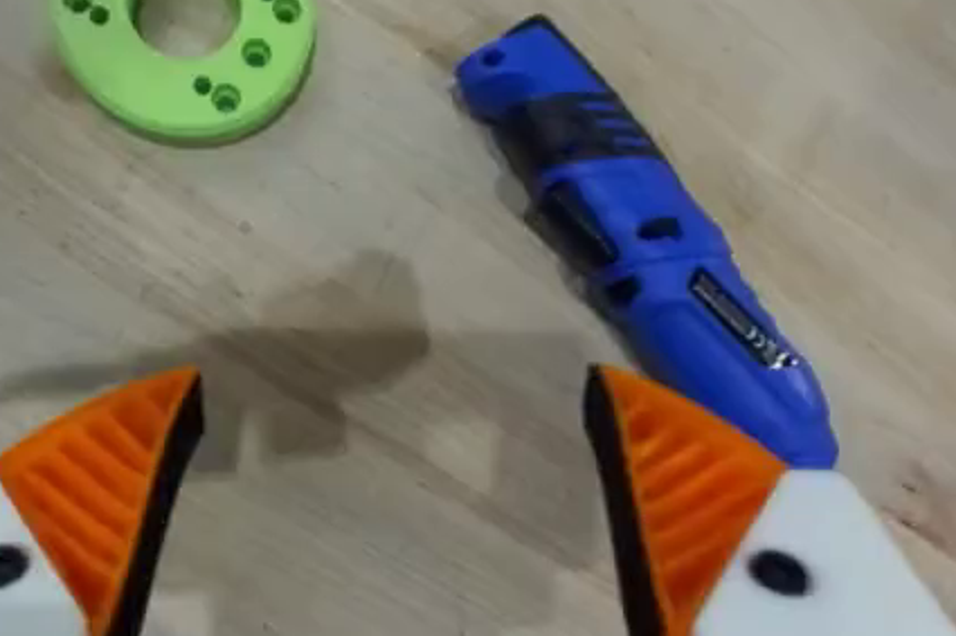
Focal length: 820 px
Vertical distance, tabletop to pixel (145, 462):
5.8 inches
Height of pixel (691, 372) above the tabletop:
1.4 inches
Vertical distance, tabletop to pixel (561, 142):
1.4 inches
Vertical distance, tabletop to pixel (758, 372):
1.9 inches
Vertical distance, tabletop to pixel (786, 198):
0.0 inches
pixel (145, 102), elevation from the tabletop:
0.8 inches
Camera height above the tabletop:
12.1 inches
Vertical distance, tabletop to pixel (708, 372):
1.6 inches
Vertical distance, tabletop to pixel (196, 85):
0.7 inches
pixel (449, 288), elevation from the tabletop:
0.0 inches
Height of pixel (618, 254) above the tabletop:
1.4 inches
